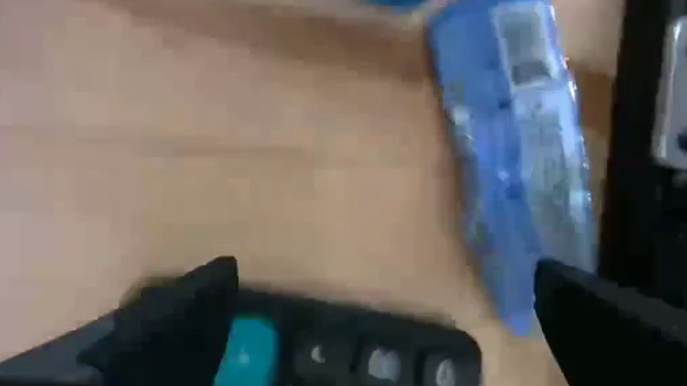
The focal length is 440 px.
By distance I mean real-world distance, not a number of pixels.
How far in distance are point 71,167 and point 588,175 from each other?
0.190 metres

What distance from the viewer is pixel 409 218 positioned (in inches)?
6.42

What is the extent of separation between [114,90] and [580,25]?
17.4 centimetres

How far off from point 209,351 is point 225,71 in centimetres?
10.0

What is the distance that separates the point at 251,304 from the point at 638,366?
4.34 inches

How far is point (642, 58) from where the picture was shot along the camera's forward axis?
0.163 meters

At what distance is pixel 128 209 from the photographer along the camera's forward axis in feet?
0.496

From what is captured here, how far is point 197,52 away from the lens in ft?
0.502

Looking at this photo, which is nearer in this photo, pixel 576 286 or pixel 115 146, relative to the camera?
pixel 576 286

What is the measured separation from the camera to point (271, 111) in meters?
0.156

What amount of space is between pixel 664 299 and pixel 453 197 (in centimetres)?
7.6

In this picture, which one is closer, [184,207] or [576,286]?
[576,286]

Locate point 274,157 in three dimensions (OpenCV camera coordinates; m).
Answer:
(-0.024, -0.012, 0.157)

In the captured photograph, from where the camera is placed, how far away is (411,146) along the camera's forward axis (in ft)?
0.534

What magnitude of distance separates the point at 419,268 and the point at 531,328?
50 mm

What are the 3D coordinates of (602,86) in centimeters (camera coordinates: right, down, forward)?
(10.3, -4.3, 17.1)

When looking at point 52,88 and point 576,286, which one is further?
point 52,88

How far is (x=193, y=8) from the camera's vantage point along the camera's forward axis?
15.3 cm

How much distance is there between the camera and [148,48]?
0.496ft

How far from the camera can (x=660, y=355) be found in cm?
6.7

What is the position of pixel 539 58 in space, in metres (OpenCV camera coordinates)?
(0.070, -0.047, 0.154)
